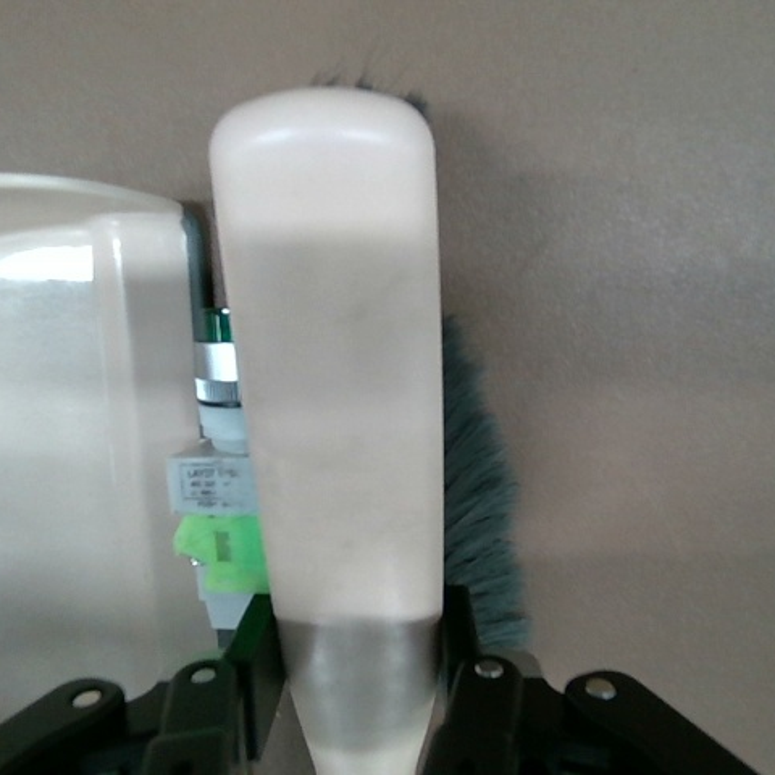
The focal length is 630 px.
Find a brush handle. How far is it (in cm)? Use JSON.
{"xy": [326, 357], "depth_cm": 11.3}
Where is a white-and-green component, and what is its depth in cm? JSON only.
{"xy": [218, 520], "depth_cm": 15.1}
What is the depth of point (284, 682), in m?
0.153
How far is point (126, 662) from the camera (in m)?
0.189
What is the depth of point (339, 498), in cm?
12.0
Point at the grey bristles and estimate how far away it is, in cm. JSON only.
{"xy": [480, 501], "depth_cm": 16.8}
